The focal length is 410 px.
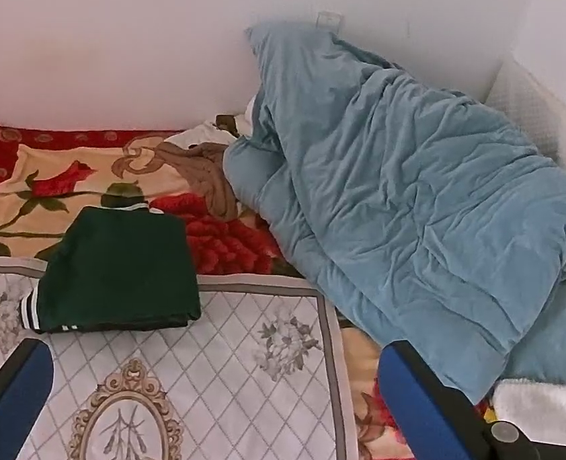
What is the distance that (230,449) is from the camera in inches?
31.96

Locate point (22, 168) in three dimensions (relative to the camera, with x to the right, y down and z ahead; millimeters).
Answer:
(-948, -233, 1283)

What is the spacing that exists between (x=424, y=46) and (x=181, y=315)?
1358 millimetres

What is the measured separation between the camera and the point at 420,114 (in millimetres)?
1045

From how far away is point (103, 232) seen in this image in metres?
0.976

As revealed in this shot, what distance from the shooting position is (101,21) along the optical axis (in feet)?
3.928

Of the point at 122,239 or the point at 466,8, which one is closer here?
the point at 122,239

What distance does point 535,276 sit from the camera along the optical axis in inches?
36.05

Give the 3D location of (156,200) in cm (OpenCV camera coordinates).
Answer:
(-40.8, -9.6, 129.3)

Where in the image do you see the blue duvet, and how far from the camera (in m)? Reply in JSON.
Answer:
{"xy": [407, 201], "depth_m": 1.093}

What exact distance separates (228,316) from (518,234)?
787 millimetres

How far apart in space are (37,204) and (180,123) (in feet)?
2.137

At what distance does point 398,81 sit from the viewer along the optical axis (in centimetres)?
116.1

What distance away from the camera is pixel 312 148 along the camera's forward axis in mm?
1205

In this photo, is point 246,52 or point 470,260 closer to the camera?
point 470,260

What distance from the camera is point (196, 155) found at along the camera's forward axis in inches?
57.17

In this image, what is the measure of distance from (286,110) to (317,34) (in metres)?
0.323
